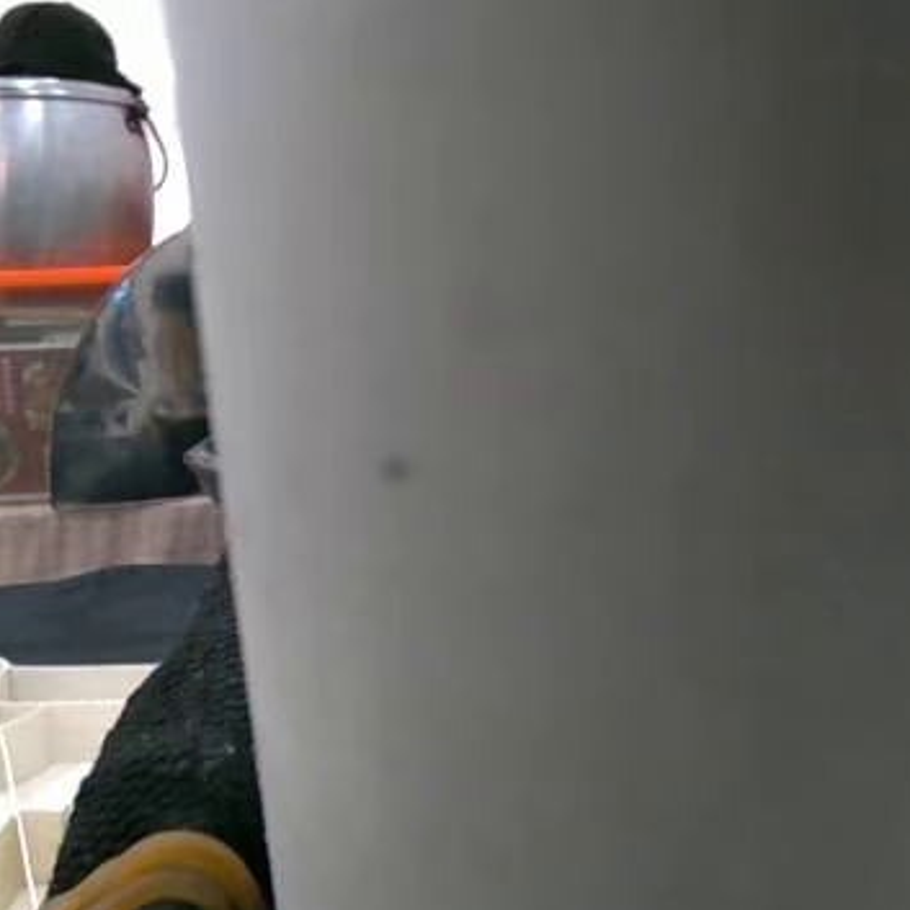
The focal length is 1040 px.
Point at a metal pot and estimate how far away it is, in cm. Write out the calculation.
Position in the image: (34, 163)
Edge pixels: (36, 78), (36, 266)
Apparent size = 266 − 78 = 188 px
Real size ≈ 19.6 cm
Depth = focal length × real size ÷ apparent size = 1040 × 19.6 ÷ 188 = 108.4 cm
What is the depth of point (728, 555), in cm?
5.0
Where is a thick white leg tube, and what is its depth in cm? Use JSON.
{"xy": [735, 202], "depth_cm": 4.4}
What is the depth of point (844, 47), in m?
0.04
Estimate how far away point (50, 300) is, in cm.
107.2
